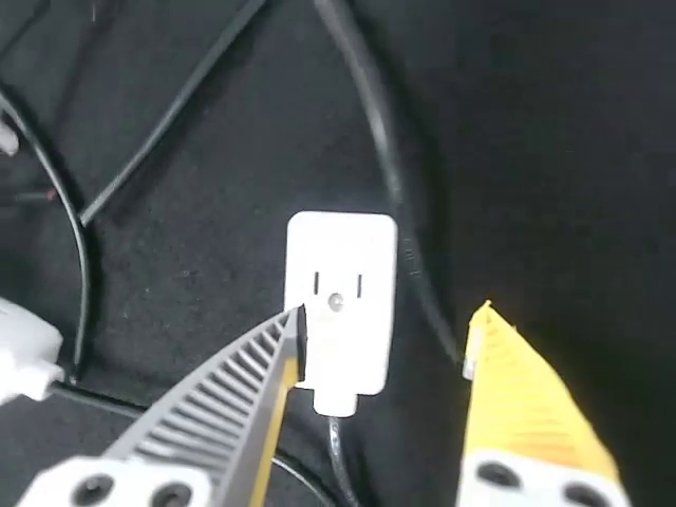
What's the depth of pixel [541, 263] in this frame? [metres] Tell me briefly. The range from the camera to pixel [541, 263] is 0.146 metres.
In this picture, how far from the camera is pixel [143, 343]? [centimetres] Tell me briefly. From the lens, pixel [143, 343] is about 15.7 centimetres away.
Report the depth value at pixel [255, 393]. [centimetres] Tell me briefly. The camera sees pixel [255, 393] at a depth of 9.5 centimetres.
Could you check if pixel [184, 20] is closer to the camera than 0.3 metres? Yes.
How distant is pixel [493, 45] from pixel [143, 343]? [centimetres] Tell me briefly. Pixel [493, 45] lies at a distance from pixel [143, 343] of about 14.5 centimetres.
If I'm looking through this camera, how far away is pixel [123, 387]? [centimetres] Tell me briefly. Pixel [123, 387] has a depth from the camera of 15.8 centimetres.
